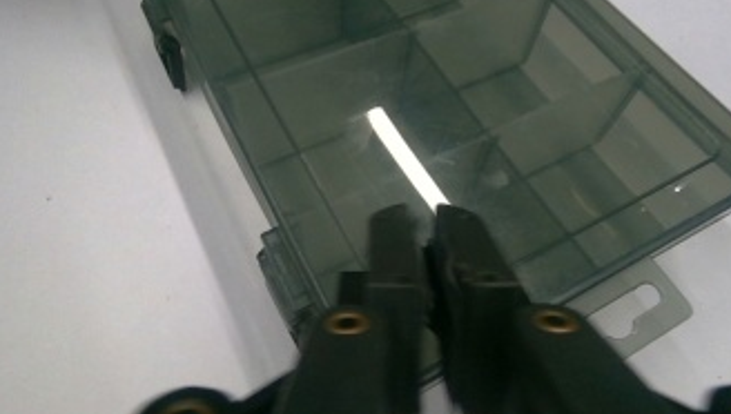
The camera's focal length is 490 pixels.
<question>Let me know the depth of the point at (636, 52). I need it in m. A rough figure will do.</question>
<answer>0.16 m</answer>
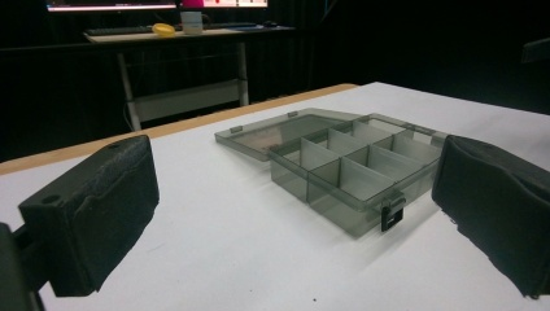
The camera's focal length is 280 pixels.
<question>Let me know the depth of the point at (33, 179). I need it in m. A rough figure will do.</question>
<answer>0.34 m</answer>
